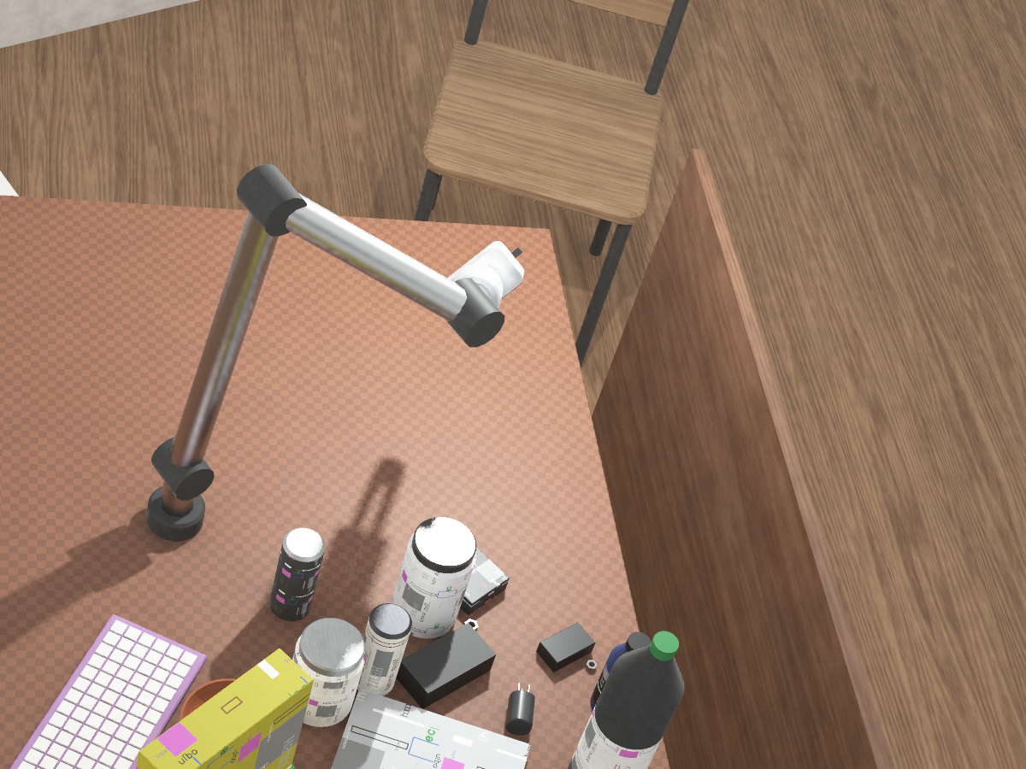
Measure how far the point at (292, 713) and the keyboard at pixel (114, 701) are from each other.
I'd say 0.33m.

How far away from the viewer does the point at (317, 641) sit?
That's 2.42m.

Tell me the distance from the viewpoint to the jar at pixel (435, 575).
About 2.51m.

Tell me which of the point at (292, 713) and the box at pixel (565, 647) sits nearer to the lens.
Closer: the point at (292, 713)

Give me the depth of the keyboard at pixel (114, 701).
Looks like 2.43m.

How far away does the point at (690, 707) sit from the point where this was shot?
It's roughly 3.03m from the lens.

